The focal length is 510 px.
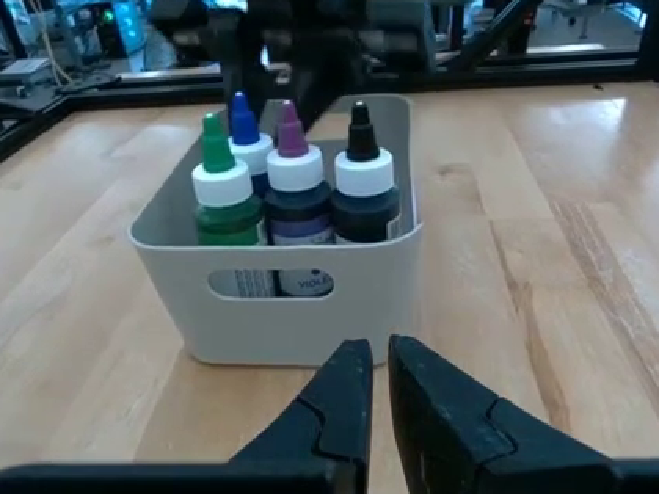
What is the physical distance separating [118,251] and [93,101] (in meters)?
0.39

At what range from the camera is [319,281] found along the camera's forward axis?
0.24m

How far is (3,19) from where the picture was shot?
12.032 feet

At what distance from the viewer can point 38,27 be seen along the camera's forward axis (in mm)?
3765

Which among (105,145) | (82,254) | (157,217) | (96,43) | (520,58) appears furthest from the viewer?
(96,43)

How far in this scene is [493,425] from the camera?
0.216ft

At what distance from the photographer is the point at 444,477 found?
71 mm

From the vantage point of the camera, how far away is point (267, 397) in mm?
250

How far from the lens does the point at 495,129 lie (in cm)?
50.8

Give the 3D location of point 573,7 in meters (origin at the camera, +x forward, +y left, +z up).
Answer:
(3.055, -1.455, 1.432)

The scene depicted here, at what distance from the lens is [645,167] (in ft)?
1.37

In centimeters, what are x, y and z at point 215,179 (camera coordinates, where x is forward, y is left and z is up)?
(23.0, 5.1, 3.0)

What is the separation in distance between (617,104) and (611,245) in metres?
0.28

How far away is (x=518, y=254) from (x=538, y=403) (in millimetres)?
122

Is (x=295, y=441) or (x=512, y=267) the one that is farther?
(x=512, y=267)

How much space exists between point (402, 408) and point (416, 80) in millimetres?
579

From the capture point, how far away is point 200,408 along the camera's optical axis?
248 mm

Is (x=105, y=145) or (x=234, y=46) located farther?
(x=105, y=145)

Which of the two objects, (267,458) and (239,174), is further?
(239,174)

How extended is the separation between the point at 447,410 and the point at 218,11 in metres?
0.30

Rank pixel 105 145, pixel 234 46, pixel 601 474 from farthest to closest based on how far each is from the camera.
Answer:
pixel 105 145
pixel 234 46
pixel 601 474

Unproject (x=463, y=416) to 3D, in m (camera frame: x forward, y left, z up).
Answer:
(0.069, -0.018, -0.023)

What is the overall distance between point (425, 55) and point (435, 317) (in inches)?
5.89
